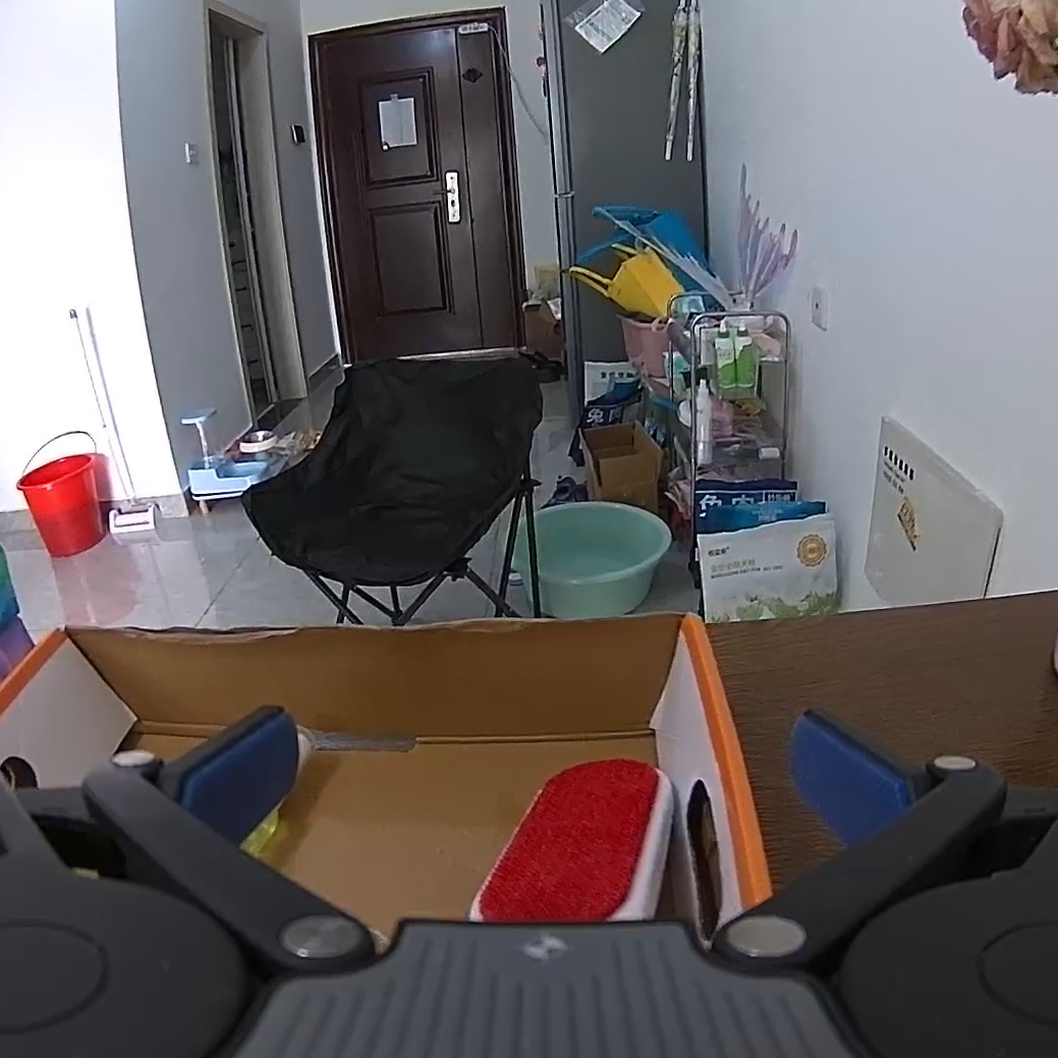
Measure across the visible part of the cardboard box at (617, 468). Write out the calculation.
True size ≈ 20.6 cm
Edges: (588, 468), (662, 468)
Apparent size = 662 - 588 = 74 px
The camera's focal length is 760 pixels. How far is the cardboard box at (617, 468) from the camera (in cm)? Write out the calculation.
Distance from the camera = focal length · true size / apparent size = 760 · 20.6 / 74 = 211.6 cm
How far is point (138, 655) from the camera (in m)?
0.345
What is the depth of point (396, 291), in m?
4.333
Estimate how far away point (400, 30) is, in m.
3.620
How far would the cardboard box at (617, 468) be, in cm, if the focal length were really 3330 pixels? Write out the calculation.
Distance from the camera = focal length · true size / apparent size = 3330 · 20.6 / 74 = 927.0 cm
